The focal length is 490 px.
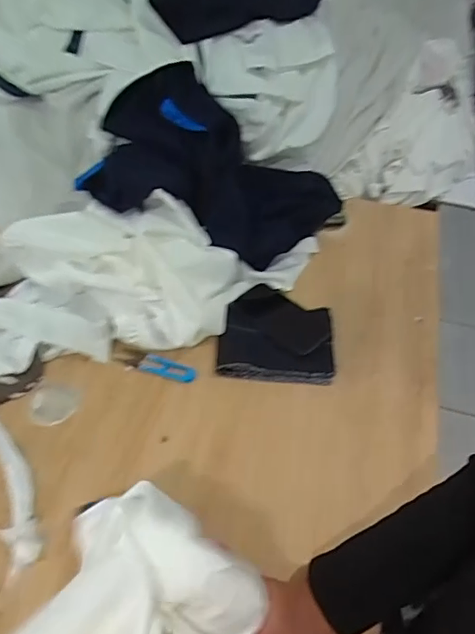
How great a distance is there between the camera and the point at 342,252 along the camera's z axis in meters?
0.883

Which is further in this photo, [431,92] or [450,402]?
[450,402]

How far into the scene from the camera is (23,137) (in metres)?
0.768

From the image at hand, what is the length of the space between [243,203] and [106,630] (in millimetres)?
595

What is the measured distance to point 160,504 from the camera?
1.489 ft

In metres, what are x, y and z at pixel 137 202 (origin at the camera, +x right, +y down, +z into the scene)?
(-0.158, -0.179, 0.771)

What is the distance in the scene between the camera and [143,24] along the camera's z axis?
840mm

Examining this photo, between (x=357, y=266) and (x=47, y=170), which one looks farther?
(x=357, y=266)

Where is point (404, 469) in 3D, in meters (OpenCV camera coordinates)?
(0.206, 0.187, 0.609)

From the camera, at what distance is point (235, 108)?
0.813m

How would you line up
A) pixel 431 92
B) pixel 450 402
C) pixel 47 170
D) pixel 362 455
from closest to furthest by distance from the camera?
pixel 362 455, pixel 47 170, pixel 431 92, pixel 450 402

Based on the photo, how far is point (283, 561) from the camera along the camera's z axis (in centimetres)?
54.3

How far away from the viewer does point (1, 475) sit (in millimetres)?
594

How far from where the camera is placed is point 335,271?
84.8 centimetres

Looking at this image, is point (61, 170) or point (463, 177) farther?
point (463, 177)

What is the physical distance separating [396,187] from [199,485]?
710 millimetres

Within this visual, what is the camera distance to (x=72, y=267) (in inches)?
27.77

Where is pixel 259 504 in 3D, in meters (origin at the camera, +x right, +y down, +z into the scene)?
(0.026, 0.221, 0.586)

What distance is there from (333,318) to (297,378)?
0.419 ft

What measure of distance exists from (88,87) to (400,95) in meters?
0.630

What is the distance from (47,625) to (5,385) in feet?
1.054

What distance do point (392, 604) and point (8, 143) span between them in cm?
79.0

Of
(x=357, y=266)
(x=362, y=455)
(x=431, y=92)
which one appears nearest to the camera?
(x=362, y=455)
